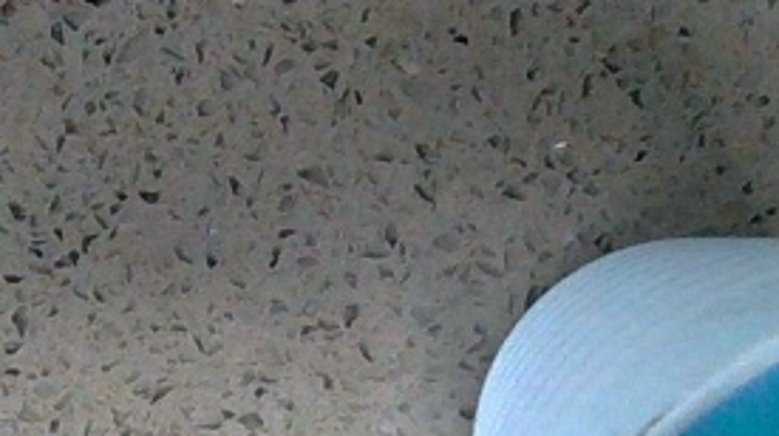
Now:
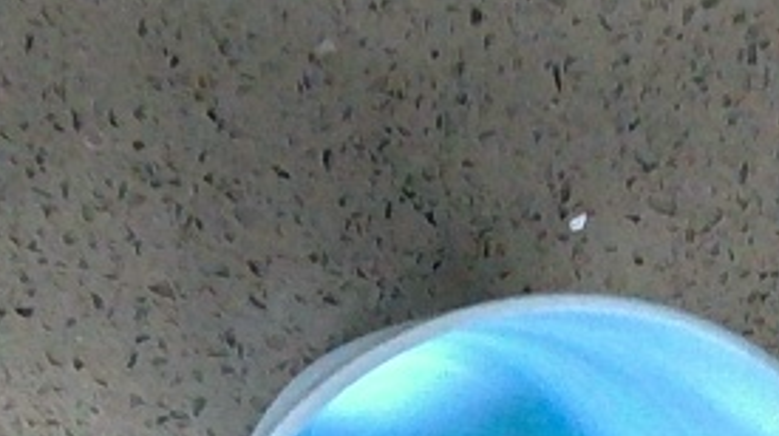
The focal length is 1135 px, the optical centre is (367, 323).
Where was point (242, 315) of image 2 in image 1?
[405, 209]
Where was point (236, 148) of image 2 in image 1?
[406, 6]
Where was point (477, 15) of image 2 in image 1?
out of view
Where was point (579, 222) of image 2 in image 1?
out of view
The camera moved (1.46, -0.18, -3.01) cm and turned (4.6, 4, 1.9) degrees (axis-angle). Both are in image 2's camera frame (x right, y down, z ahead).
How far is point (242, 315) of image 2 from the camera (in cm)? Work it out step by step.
Match in image 1: (405, 209)
Lens distortion: small
With the camera's turn undone = (405, 209) rotated by (-4.6, -4, -1.9) degrees = (323, 301)
Parallax in x = 323 - 242 = 81 px
Pixels from centre = 323 - 367 = -44 px
Depth = (focal length * move right - pixels from centre * move ahead) / parallax = (1135 * 1.46 - (-44) * (-3.01)) / 81 = (1657.1 - 132.44) / 81 = 1524.66 / 81 = 18.8 cm
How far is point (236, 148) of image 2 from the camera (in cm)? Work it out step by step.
Match in image 1: (406, 6)
Lens distortion: small
With the camera's turn undone = (406, 6) rotated by (-4.6, -4, -1.9) degrees = (318, 102)
Parallax in x = 318 - 236 = 82 px
Pixels from centre = 318 - 367 = -49 px
Depth = (focal length * move right - pixels from centre * move ahead) / parallax = (1135 * 1.46 - (-49) * (-3.01)) / 82 = (1657.1 - 147.49) / 82 = 1509.61 / 82 = 18.4 cm
